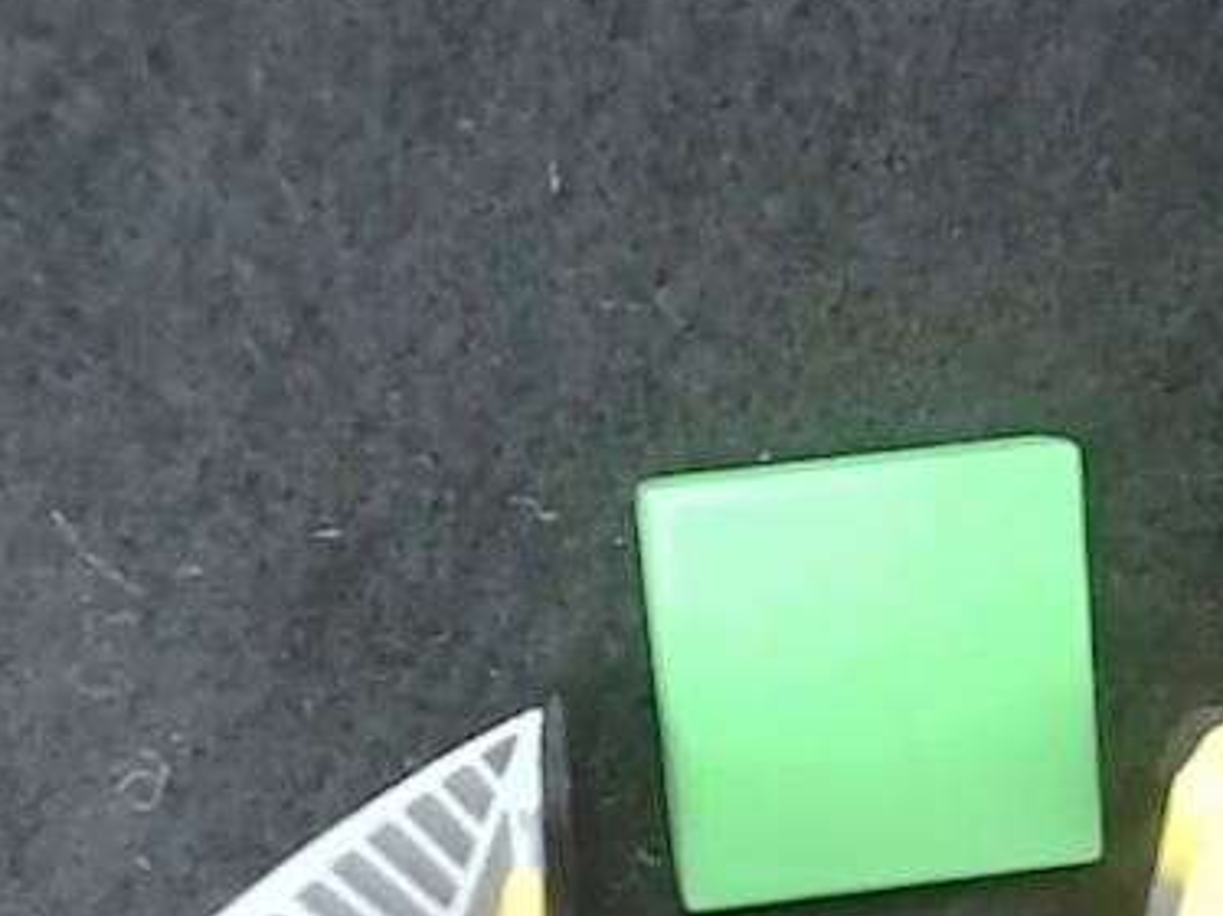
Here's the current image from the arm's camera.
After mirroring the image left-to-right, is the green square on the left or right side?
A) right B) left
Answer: B
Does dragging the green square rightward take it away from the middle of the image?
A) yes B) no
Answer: A
